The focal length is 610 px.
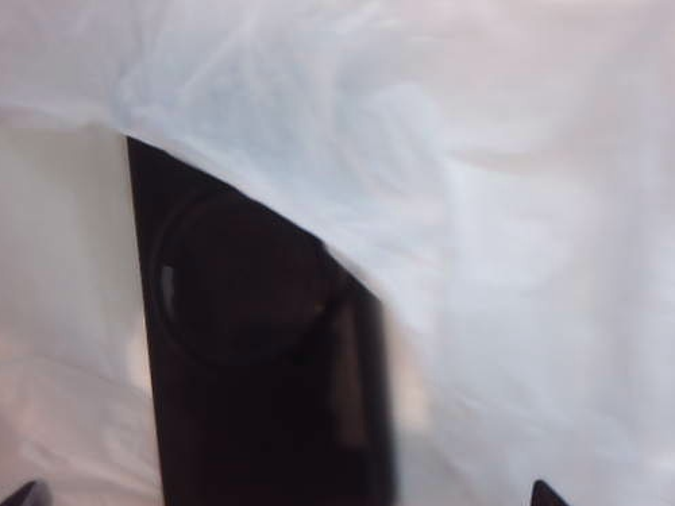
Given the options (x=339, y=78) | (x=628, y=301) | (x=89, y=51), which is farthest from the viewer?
(x=89, y=51)

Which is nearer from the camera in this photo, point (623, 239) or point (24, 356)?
point (623, 239)

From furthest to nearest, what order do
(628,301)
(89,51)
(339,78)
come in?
1. (89,51)
2. (339,78)
3. (628,301)

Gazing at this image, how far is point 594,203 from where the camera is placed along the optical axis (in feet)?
0.507

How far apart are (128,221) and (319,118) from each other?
0.074 meters

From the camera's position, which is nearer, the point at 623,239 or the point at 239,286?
the point at 623,239

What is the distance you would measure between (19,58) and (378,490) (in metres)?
0.183

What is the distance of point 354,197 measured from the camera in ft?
0.579

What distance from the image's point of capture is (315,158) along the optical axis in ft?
0.591

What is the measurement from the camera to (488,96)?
0.163 meters

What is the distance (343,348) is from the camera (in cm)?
17.5

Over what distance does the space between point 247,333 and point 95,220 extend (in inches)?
2.72

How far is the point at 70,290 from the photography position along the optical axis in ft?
0.698

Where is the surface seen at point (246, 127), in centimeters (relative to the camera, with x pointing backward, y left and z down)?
(-18.7, 2.8, -3.8)

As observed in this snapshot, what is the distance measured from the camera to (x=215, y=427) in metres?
0.191

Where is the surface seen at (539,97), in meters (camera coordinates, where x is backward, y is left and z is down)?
(-0.158, -0.052, -0.040)

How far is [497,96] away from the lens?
162 millimetres

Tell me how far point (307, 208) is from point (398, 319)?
0.138 ft

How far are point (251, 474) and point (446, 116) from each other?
0.393 feet

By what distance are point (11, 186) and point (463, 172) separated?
16.0 cm

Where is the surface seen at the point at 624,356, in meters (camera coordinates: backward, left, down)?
(-0.153, -0.072, 0.026)

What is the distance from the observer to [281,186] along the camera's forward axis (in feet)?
0.600

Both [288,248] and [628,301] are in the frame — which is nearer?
[628,301]
